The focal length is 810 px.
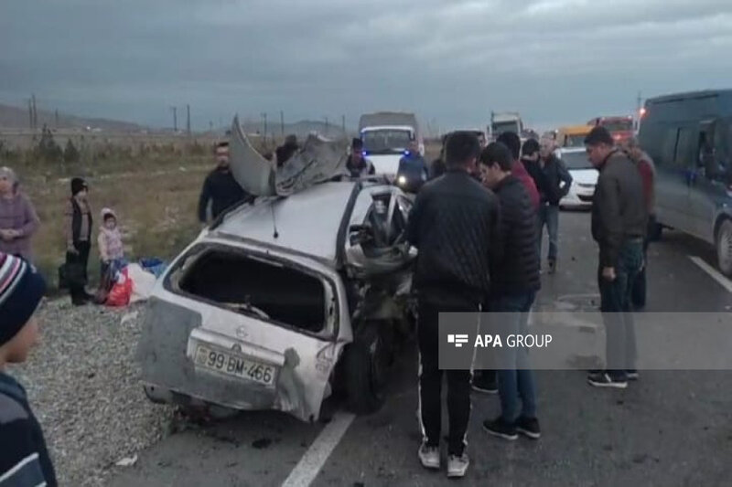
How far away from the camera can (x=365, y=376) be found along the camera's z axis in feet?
18.3

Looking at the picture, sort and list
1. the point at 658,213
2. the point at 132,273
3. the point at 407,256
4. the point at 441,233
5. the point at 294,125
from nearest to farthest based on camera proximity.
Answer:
1. the point at 441,233
2. the point at 407,256
3. the point at 294,125
4. the point at 132,273
5. the point at 658,213

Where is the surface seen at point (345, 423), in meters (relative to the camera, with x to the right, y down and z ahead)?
(-0.14, 1.26, 5.68)

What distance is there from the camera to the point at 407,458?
5062 millimetres

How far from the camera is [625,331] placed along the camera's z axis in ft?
20.5

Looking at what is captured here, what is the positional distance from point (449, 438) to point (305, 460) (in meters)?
0.94

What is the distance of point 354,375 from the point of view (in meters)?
5.56

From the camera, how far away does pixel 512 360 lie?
5.21 meters

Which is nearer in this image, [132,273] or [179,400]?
[179,400]

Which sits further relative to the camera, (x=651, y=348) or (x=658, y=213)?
(x=658, y=213)

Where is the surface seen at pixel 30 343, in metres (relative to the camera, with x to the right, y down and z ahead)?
(-0.83, 0.25, 2.01)

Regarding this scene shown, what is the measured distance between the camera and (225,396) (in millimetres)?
5137

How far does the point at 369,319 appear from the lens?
5.83m

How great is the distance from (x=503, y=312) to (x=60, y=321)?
5.44m

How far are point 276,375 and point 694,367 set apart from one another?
3738mm

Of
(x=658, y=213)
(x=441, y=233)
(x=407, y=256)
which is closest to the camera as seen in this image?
(x=441, y=233)

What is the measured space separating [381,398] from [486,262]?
160 cm

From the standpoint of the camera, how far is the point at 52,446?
532 centimetres

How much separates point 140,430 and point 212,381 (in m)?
0.82

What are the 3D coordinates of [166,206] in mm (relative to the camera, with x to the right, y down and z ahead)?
(-5342, -1007, 21797)

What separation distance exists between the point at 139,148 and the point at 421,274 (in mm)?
45868

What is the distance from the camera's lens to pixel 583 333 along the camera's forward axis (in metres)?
7.99

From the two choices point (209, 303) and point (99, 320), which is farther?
point (99, 320)
